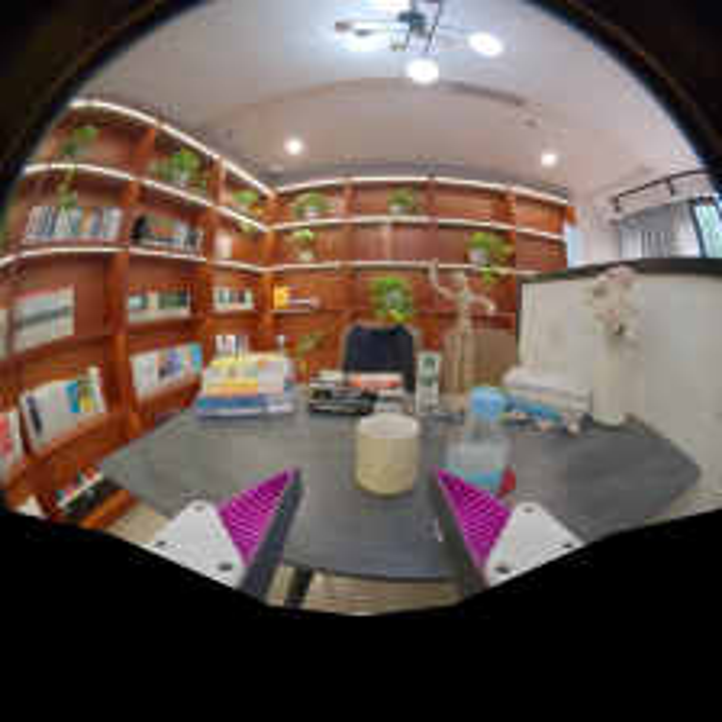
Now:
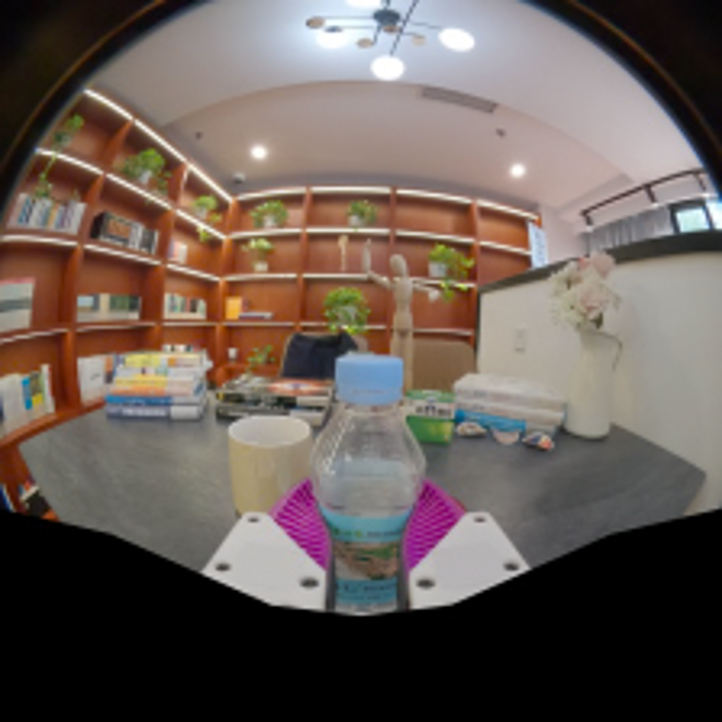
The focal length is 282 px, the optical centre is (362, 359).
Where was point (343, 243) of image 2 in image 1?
[385, 231]
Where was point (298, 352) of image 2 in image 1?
[357, 343]
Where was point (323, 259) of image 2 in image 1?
[367, 247]
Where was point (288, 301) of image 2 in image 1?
[335, 288]
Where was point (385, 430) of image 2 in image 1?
[493, 430]
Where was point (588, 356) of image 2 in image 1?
[610, 358]
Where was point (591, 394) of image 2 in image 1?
[611, 390]
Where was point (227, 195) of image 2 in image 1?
[265, 188]
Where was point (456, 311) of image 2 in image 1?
[496, 294]
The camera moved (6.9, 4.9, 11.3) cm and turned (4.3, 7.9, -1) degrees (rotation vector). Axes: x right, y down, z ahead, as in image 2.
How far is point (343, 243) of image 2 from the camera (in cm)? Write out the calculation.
Match in image 1: (385, 231)
Lens distortion: too large to triangulate
Depth ≈ 235.5 cm
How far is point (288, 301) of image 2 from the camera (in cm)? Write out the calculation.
Match in image 1: (335, 288)
Lens distortion: small
Corrected for the turn = (335, 288) rotated by (-4.3, -7.9, 1) degrees = (297, 308)
Parallax in x = 297 - 288 = 9 px, too small to triangulate
Depth ≈ 251.4 cm
